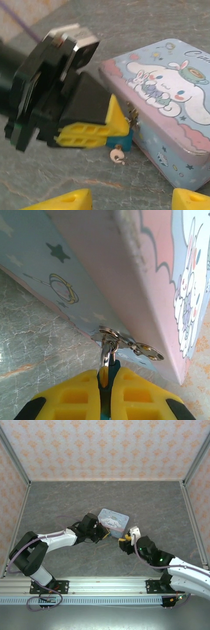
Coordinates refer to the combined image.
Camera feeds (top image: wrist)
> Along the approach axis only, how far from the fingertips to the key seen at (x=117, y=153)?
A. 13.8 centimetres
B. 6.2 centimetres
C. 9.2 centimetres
C
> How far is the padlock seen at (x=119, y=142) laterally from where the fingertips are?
left: 1.2 centimetres
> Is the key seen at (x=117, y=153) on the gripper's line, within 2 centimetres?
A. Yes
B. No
B
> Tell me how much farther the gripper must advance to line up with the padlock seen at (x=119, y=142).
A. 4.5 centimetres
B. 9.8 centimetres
B
